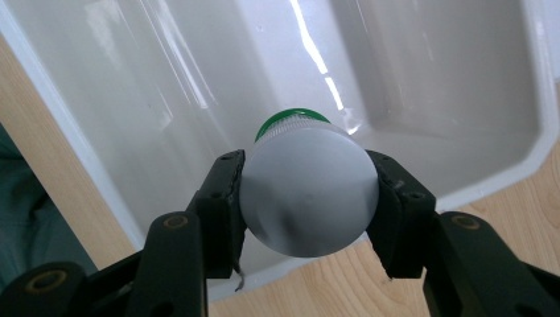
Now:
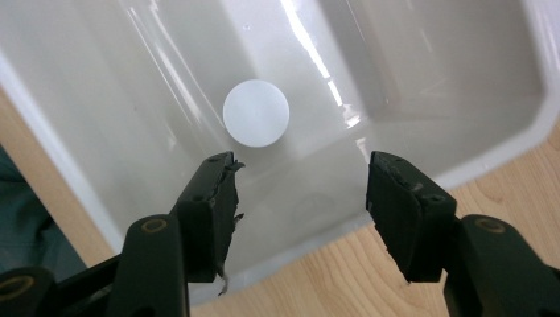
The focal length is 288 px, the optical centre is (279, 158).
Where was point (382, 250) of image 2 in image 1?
[370, 249]
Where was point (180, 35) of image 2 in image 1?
[192, 30]
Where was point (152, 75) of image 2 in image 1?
[161, 69]
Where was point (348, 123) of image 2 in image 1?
[348, 129]
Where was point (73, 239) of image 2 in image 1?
[73, 224]
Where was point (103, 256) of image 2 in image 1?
[104, 243]
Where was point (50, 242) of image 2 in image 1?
[43, 222]
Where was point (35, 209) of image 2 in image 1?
[28, 188]
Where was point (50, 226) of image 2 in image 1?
[43, 206]
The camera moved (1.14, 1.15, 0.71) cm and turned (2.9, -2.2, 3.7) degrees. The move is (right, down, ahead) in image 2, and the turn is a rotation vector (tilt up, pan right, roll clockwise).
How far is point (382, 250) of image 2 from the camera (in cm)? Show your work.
Match in image 1: (370, 249)
Lens distortion: small
Corrected for the turn = (370, 249) rotated by (-2.9, 2.2, -3.7) degrees = (390, 260)
Disparity in y = 260 - 250 = 10 px
Pixels from centre = 260 - 158 = 102 px
Depth = (focal length * move down - pixels from centre * move ahead) / disparity = (288 * 1.15 - 102 * 0.71) / 10 = (331.2 - 72.42) / 10 = 258.78 / 10 = 25.9 cm
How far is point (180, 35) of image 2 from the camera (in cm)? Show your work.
Match in image 1: (192, 30)
Lens distortion: small
Corrected for the turn = (192, 30) rotated by (-2.9, 2.2, -3.7) degrees = (198, 54)
Disparity in y = 54 - 35 = 19 px
Pixels from centre = 54 - 158 = -104 px
Depth = (focal length * move down - pixels from centre * move ahead) / disparity = (288 * 1.15 - (-104) * 0.71) / 19 = (331.2 - (-73.84)) / 19 = 405.04 / 19 = 21.3 cm
